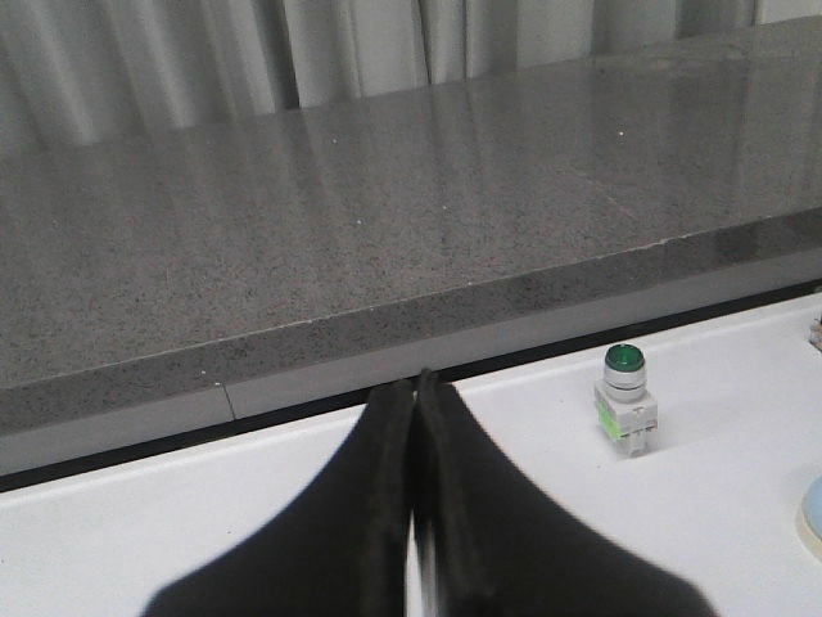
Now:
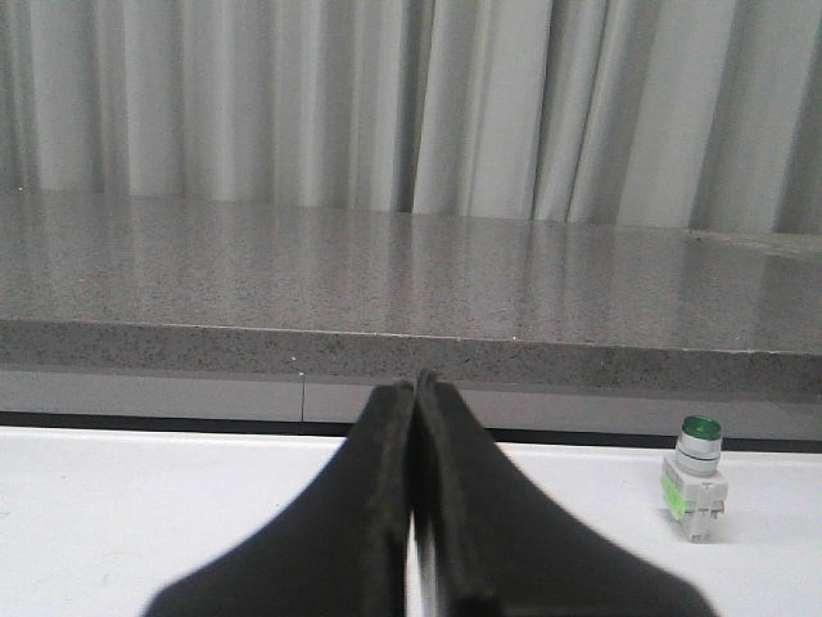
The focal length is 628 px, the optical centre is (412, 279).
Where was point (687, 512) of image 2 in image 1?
[623, 436]
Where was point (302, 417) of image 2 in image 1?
[232, 416]
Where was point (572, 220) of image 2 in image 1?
[471, 75]
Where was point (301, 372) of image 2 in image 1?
[216, 382]
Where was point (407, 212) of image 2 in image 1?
[295, 109]
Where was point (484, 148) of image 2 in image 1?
[359, 15]
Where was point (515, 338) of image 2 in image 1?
[429, 291]
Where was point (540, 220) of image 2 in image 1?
[438, 84]
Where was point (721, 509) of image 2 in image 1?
[654, 425]
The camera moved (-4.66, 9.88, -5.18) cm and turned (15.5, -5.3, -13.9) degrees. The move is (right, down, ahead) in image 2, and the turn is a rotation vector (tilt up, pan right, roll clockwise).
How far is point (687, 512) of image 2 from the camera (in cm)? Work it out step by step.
Match in image 1: (623, 436)
Lens distortion: small
Corrected for the turn = (623, 436) rotated by (-15.5, 5.3, 13.9) degrees = (647, 708)
Disparity in y = 708 - 512 = 196 px
Pixels from centre = 708 - 279 = 429 px
Depth = (focal length * move down - pixels from centre * move ahead) / disparity = (628 * 9.88 - 429 * (-5.18)) / 196 = (6204.64 - (-2222.22)) / 196 = 8426.86 / 196 = 43.0 cm
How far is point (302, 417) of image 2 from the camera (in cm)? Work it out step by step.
Match in image 1: (232, 416)
Lens distortion: small
Corrected for the turn = (232, 416) rotated by (-15.5, 5.3, 13.9) degrees = (229, 556)
Disparity in y = 556 - 417 = 139 px
Pixels from centre = 556 - 279 = 277 px
Depth = (focal length * move down - pixels from centre * move ahead) / disparity = (628 * 9.88 - 277 * (-5.18)) / 139 = (6204.64 - (-1434.86)) / 139 = 7639.5 / 139 = 55.0 cm
